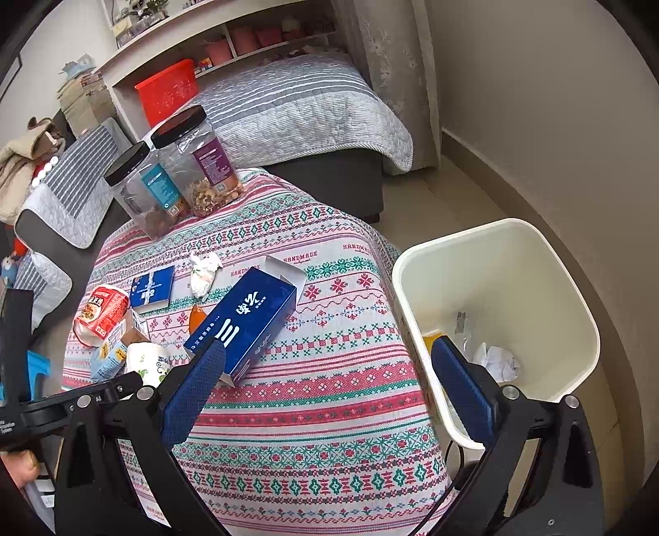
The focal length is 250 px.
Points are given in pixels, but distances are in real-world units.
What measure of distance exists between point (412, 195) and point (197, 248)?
1.926 feet

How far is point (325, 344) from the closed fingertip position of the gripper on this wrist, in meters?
0.109

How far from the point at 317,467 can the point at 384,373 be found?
105mm

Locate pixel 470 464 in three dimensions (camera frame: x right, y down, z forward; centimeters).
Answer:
(25.4, 35.2, 30.0)

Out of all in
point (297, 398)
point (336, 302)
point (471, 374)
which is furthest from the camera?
point (336, 302)

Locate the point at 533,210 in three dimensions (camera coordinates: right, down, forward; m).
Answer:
(0.522, -0.150, 0.480)

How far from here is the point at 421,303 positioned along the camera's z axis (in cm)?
34.9

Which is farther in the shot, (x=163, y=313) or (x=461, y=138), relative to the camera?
(x=461, y=138)

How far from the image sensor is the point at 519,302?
0.310m

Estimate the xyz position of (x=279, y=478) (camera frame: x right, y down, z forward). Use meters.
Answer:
(-0.045, 0.186, 0.165)

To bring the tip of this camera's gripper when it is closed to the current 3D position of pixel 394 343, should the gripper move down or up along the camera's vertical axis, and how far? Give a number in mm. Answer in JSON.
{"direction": "down", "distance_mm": 32}

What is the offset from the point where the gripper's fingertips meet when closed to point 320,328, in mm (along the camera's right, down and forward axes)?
(-10, 21, 113)

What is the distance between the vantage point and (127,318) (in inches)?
9.90

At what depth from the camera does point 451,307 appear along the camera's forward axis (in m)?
0.385

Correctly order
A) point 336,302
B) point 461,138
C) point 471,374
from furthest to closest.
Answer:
point 461,138 → point 336,302 → point 471,374

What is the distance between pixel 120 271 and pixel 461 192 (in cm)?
88.5

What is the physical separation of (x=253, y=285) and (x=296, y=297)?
0.140ft

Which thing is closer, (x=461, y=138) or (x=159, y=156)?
(x=159, y=156)

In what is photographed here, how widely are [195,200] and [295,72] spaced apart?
0.350 metres

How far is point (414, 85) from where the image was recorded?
0.477 meters

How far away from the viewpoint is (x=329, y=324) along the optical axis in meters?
0.243

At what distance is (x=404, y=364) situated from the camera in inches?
8.29

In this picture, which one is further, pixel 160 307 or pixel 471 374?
pixel 160 307

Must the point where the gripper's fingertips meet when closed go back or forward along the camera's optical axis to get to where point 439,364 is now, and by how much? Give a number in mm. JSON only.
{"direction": "back", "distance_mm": 33}

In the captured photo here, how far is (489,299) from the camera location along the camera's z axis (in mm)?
374

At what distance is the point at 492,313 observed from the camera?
38.0cm

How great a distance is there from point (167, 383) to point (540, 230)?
0.735 metres
